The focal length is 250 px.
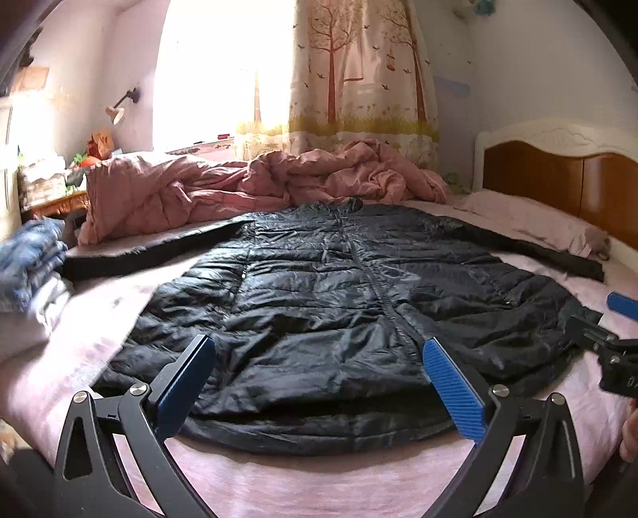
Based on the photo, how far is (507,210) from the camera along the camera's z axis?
2.176 feet

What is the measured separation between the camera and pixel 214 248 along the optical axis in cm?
45.9

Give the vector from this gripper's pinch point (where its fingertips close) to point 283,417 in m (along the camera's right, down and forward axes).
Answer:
(-0.020, 0.057, -0.002)

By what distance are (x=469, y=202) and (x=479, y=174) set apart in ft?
2.181

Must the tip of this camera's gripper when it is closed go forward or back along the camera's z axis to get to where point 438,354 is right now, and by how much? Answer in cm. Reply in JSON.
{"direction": "back", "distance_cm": 4.1}

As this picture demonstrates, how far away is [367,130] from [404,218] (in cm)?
79.2

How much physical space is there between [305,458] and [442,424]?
0.088m

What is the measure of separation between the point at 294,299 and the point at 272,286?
45mm

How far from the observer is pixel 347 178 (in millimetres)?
818

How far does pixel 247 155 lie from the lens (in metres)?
1.171

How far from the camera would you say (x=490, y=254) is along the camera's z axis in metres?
0.415

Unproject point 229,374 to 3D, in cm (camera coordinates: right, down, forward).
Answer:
(-6.6, 8.3, 16.6)

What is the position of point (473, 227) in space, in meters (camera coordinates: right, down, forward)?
(0.361, -0.090, 0.479)

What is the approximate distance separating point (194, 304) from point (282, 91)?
1298mm

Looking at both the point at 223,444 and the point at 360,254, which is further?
the point at 360,254

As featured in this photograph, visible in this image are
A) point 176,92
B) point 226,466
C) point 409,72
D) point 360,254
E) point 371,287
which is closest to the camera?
point 226,466

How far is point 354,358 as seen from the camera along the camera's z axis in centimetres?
17.7

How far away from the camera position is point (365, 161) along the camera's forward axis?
924mm

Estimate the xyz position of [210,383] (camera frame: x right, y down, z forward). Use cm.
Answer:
(-7.8, 8.6, 15.3)

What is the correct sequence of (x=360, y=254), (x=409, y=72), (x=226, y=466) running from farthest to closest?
1. (x=409, y=72)
2. (x=360, y=254)
3. (x=226, y=466)

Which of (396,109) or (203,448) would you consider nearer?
(203,448)

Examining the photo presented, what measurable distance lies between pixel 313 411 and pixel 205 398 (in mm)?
75

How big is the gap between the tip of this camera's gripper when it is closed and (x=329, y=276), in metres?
0.198

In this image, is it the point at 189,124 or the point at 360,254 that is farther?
the point at 189,124

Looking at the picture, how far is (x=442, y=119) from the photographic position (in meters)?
1.176

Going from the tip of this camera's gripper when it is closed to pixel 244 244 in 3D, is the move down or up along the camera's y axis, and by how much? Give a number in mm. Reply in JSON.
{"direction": "up", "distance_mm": 77}

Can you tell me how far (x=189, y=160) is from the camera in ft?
2.307
